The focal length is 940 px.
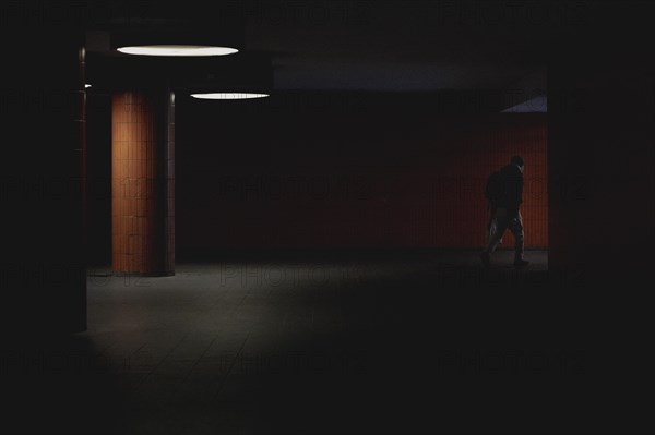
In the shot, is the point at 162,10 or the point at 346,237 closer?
the point at 162,10

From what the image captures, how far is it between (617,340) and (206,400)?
382 centimetres

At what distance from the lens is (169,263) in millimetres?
14164

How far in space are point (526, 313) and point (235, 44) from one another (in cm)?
417

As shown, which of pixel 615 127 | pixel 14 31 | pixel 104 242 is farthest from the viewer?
pixel 104 242

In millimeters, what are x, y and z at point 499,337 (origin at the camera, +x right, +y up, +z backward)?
(1426, -996, -7824)

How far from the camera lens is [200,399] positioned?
543cm

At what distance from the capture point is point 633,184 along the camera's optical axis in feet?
33.4

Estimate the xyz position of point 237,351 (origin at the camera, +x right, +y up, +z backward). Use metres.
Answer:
(-0.68, -1.01, -7.11)

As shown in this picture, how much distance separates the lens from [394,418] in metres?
4.96

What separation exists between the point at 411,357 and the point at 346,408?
1.73 metres

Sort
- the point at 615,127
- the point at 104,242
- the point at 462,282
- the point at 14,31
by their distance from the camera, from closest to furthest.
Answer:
the point at 14,31 → the point at 615,127 → the point at 462,282 → the point at 104,242

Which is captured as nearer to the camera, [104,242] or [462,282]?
[462,282]

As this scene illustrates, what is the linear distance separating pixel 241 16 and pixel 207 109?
9.83 m

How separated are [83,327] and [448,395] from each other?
12.9 feet

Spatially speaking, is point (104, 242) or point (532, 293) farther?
point (104, 242)

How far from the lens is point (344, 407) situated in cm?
521

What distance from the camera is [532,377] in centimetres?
602

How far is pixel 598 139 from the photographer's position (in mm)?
11438

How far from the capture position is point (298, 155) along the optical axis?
65.2 feet

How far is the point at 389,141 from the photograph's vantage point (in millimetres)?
19953

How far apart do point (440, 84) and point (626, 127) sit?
7.67 metres

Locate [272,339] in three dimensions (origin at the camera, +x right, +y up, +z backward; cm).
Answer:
(-45, -100, -772)
